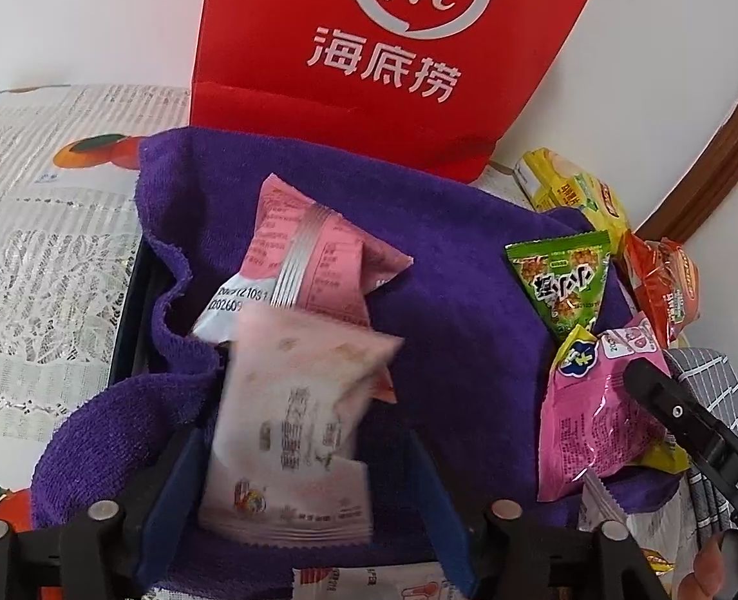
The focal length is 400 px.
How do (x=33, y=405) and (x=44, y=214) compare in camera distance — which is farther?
(x=44, y=214)

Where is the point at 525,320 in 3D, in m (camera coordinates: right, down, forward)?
(0.103, 0.012, 0.247)

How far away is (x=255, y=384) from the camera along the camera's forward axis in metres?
0.115

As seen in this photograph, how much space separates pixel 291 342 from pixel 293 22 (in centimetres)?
18.0

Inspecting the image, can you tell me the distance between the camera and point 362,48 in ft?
0.659

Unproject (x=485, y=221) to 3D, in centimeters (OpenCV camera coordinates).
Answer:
(8.3, -5.5, 26.7)

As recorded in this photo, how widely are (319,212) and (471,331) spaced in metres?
0.112

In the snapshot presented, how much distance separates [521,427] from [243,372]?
15.0 cm

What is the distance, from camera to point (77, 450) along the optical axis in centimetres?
8.0

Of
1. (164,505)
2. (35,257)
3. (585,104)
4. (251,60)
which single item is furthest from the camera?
(585,104)

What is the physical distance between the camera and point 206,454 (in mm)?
104

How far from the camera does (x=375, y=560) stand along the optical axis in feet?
0.314

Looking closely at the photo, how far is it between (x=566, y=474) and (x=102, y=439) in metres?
0.203

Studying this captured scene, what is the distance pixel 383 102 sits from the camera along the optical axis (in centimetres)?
23.5

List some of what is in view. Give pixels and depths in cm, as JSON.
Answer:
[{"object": "pale pink packet", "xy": [292, 431], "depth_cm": 11.1}, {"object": "purple towel", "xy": [440, 283], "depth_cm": 23.3}]

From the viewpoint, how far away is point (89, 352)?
0.426 ft

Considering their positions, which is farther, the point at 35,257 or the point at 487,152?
the point at 487,152

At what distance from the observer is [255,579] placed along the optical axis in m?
0.083
